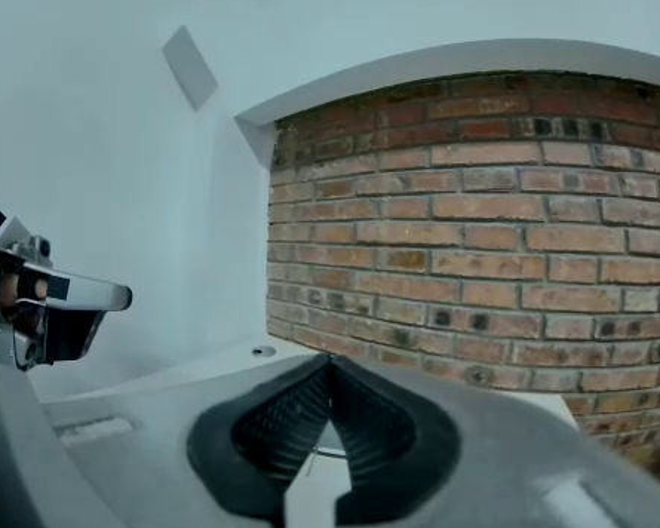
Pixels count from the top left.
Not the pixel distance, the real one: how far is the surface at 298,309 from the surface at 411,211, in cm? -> 40.4 centimeters.
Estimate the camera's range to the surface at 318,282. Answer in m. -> 0.607 meters.
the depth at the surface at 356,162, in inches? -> 21.1 inches.
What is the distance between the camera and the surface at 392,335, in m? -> 0.514 meters.
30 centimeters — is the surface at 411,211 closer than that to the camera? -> No.
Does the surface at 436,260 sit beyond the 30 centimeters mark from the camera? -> Yes.
